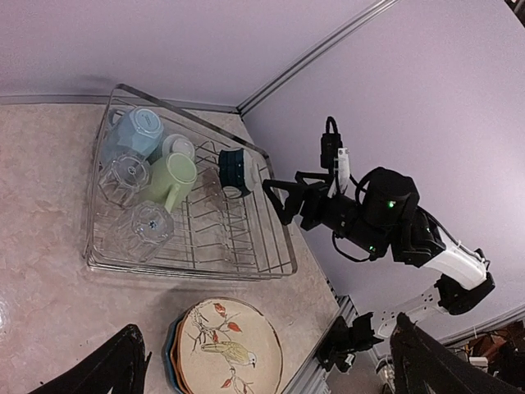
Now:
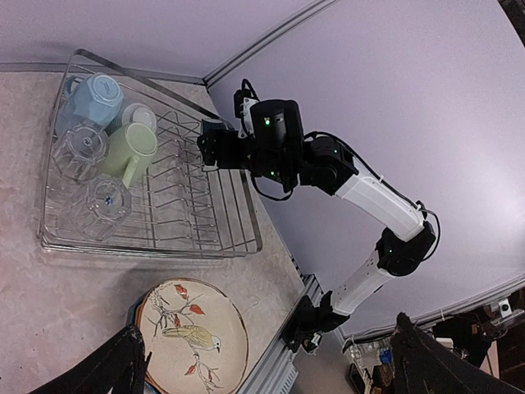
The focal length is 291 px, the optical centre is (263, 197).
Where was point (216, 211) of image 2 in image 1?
[253, 235]
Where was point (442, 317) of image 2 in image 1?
[475, 335]
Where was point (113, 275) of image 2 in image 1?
[155, 294]
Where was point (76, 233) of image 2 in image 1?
[121, 254]
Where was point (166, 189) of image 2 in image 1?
[205, 214]
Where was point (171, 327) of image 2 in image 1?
[210, 343]
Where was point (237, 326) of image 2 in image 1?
[273, 343]
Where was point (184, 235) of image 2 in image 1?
[222, 257]
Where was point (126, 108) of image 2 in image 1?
[166, 139]
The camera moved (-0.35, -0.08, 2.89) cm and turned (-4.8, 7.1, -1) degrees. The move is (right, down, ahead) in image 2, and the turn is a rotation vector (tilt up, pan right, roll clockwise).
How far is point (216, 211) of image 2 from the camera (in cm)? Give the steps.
Match in image 1: (253, 235)
Lens distortion: small
Corrected for the turn = (253, 235) rotated by (4.8, -7.1, 1) degrees = (216, 210)
Shift in y = 210 - 211 = -1 px, too small to triangulate
Depth ≈ 66.9 cm
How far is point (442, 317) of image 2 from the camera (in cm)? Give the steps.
Match in image 1: (475, 335)
Lens distortion: too large to triangulate
Depth ≈ 75.5 cm
